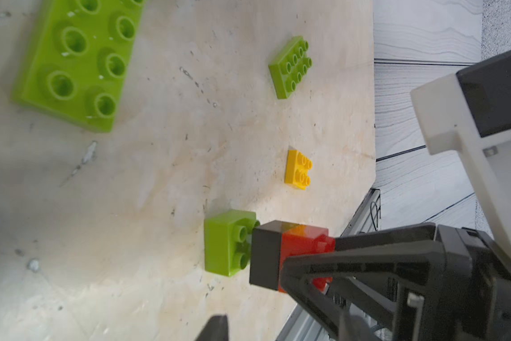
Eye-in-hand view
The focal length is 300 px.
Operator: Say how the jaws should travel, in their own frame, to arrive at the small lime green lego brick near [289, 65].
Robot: right: 1.0 cm / up: 3.3 cm / forward: 20.4 cm
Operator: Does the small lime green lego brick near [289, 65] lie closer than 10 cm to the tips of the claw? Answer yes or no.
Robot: no
